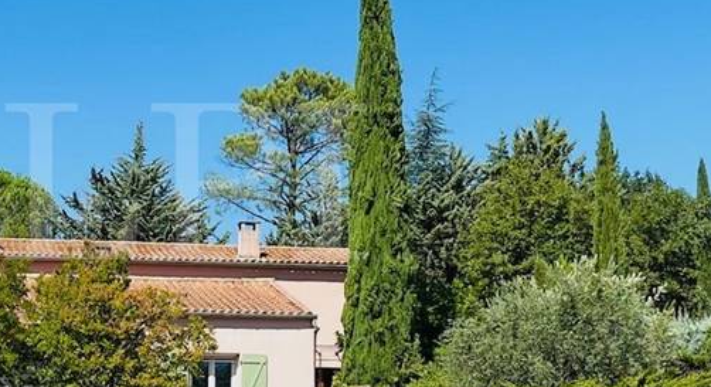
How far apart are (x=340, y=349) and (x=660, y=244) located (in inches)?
717

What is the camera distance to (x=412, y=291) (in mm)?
29011

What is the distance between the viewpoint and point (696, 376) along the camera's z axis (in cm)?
1810

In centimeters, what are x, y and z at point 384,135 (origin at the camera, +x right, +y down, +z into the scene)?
(63, -131, 2956)

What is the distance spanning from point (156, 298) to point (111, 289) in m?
0.88

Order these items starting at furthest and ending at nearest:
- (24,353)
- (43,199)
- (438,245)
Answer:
(43,199) → (438,245) → (24,353)

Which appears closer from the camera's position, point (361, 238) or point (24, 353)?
point (24, 353)

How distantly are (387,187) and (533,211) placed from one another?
1238cm

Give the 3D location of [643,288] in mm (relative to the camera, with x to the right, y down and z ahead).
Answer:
(7641, 2542, 36023)

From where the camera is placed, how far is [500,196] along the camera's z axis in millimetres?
40743

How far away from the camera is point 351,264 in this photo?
29050 mm

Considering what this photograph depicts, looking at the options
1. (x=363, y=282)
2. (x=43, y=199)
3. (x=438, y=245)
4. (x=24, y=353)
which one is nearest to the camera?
(x=24, y=353)

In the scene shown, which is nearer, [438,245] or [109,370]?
[109,370]

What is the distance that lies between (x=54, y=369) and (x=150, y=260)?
41.9 ft

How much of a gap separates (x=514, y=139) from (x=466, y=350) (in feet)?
111

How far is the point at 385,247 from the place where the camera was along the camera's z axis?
28.8 meters

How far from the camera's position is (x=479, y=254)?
133 feet

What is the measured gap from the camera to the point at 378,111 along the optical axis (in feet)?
98.2

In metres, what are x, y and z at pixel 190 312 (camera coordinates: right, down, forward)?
(-2.96, 2.15, 23.13)

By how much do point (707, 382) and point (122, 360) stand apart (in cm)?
845

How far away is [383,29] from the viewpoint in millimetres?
30971

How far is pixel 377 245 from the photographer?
94.4ft
